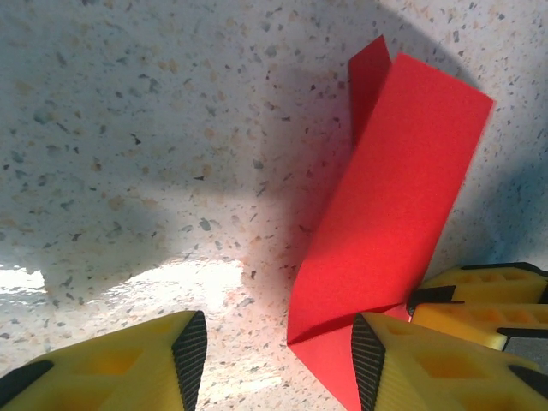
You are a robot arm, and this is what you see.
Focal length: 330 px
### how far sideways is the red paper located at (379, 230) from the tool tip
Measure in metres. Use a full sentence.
To line the gripper up with the red paper located at (379, 230), it needs to move 0.044 metres right.

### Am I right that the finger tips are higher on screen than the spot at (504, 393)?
Yes.

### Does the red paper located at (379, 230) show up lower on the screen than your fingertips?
No.

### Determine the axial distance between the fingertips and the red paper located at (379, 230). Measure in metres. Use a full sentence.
Only counting the approach direction, the red paper located at (379, 230) is forward of the fingertip plane by 0.060 metres.

